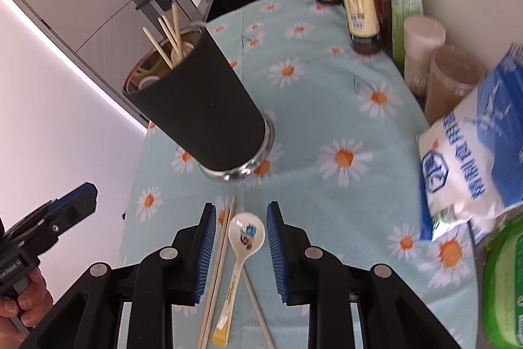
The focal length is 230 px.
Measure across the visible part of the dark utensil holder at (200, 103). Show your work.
Actual span: about 9.7 cm
Edge pixels: (173, 140), (236, 75)
Apparent span = sqrt((236 - 173)^2 + (140 - 75)^2) = 91 px
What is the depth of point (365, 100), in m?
0.264
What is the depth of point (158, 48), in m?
0.239
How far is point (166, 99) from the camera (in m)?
0.196
